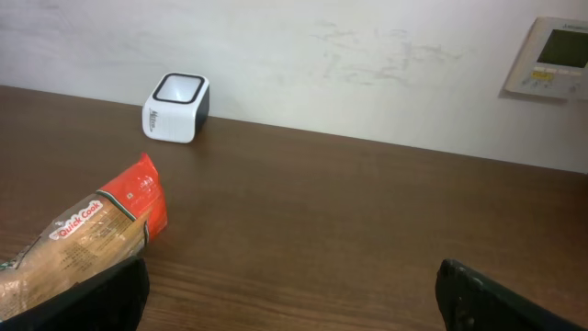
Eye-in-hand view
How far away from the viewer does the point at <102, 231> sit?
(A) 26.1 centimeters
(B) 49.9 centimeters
A
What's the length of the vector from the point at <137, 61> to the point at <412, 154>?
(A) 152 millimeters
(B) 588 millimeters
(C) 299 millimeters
B
